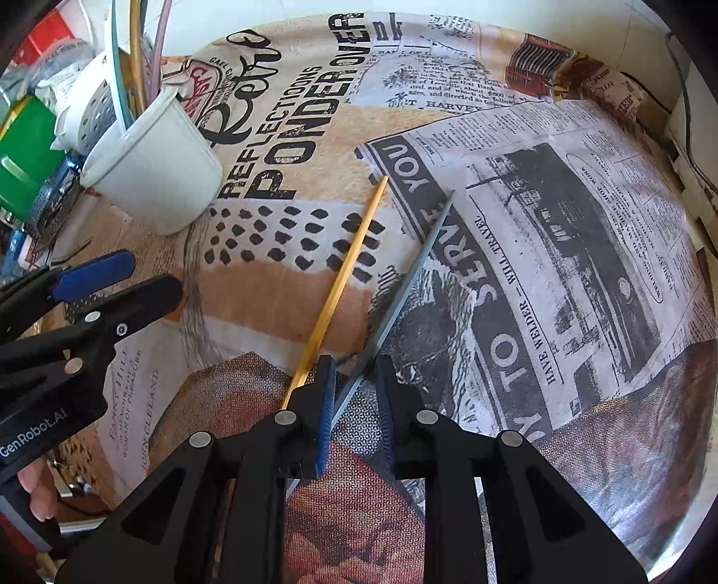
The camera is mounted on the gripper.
[INFO] more remote of the surface at [436, 414] and the surface at [364, 523]: The surface at [364, 523].
[INFO] the surface at [202, 148] to the surface at [472, 486] depth separation: 4.4 in.
[INFO] the surface at [227, 331] camera depth: 5.8 in.
